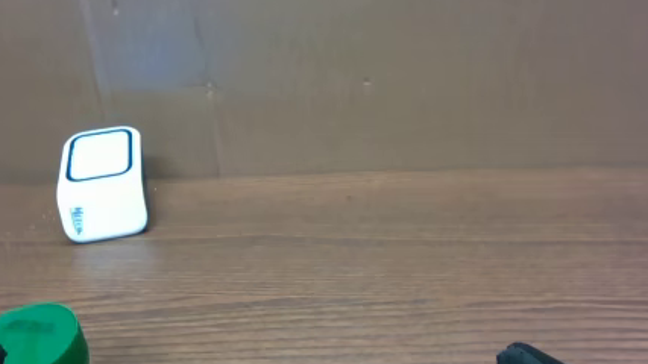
From this vantage point, how far off is pixel <358, 269>?
A: 0.223 m B: 0.446 m
B
Estimate the distance that separates pixel <220, 361> and pixel <358, 269>.
A: 0.154 m B: 0.106 m
A
So how much further back is pixel <320, 2> than pixel <185, 270>, then?
A: 0.052 m B: 0.074 m C: 0.150 m D: 0.106 m
D
Is it pixel <551, 119> or pixel <220, 361> that's farther from the camera?
A: pixel <551, 119> B: pixel <220, 361>
A
Depth to pixel <132, 226>, please.
A: 2.303 m B: 0.508 m C: 1.081 m
B
camera to pixel <325, 144> distance pls
A: 0.626 m B: 0.208 m C: 1.088 m D: 0.361 m
A
Please give distance of pixel <325, 144> from pixel <320, 2>.
A: 0.108 m B: 0.267 m C: 0.170 m
C
